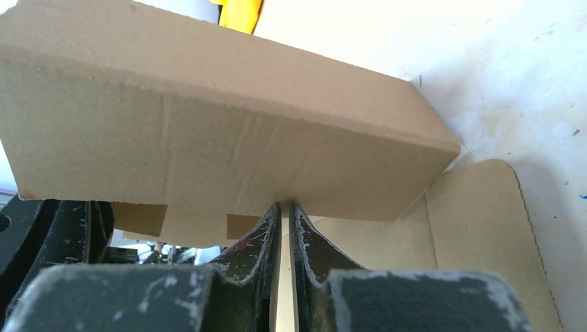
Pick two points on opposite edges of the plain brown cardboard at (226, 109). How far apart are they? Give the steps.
True size: about 8.0 cm
Edge pixels: (219, 212), (233, 31)
Size in the image = sqrt((233 - 219)^2 + (212 - 31)^2) = 182 px
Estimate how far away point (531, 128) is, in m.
0.118
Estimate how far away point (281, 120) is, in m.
0.102
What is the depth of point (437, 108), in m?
0.161
